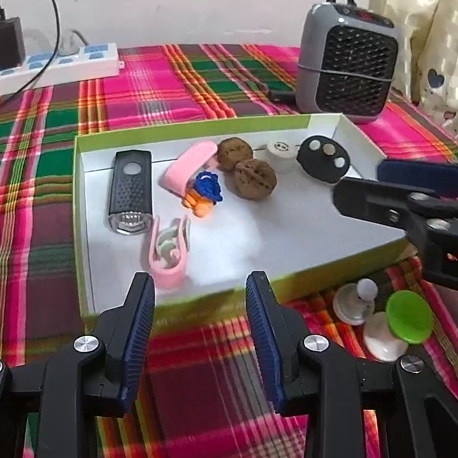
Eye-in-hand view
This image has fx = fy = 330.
Query: need width of the black flashlight
Reply in plain English.
Result: About 2.7 cm, judging by the image.
Query: Find which of the black flashlight and the green-topped suction hook lies farther from the camera. Reply in plain English.
Result: The black flashlight is farther.
Query: How far does the camera sit from the shallow white tray? Reply in plain English.
Result: About 21.9 cm.
Query: What's the as-the-crow-flies distance from the black flashlight @ x=130, y=190 to the shallow white tray @ x=305, y=230? Reply in plain English.
Result: About 12.2 cm apart.
